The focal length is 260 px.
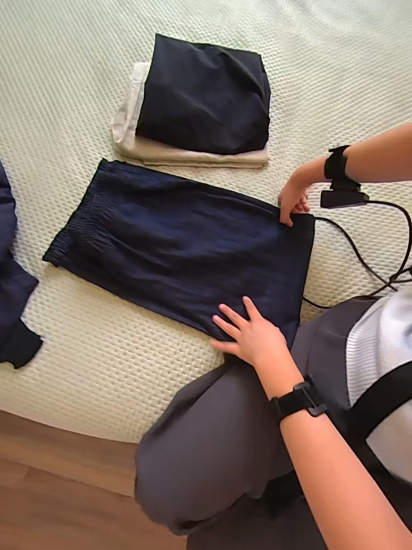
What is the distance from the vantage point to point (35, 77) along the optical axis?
63.0 centimetres

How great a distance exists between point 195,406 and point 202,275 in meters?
0.224

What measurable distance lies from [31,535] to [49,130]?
43.76 inches

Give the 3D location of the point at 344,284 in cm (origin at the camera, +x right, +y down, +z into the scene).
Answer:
(27.9, 2.0, 51.7)

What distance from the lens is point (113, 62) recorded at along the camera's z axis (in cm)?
66.5

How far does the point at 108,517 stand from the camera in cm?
77.9

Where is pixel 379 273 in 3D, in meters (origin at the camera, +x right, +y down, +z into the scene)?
(0.348, -0.003, 0.513)

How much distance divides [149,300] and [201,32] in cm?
77.6

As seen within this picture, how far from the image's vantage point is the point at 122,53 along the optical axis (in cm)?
67.5

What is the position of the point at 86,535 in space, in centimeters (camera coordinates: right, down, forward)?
(-35.2, 76.7, 75.6)

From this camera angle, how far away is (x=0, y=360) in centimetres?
42.6

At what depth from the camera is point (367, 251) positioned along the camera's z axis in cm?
53.1

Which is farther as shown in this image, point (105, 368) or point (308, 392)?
point (105, 368)

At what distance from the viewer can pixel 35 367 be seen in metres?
0.437

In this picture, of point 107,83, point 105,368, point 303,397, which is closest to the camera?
point 303,397

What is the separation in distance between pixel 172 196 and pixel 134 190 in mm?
75

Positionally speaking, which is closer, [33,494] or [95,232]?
[95,232]

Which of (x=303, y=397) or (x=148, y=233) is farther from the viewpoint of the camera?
(x=148, y=233)

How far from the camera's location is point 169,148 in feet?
1.871

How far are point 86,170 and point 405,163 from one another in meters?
0.581

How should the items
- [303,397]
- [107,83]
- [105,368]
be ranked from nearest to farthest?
1. [303,397]
2. [105,368]
3. [107,83]

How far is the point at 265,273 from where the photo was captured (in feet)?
1.639

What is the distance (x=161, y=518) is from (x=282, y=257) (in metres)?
0.453
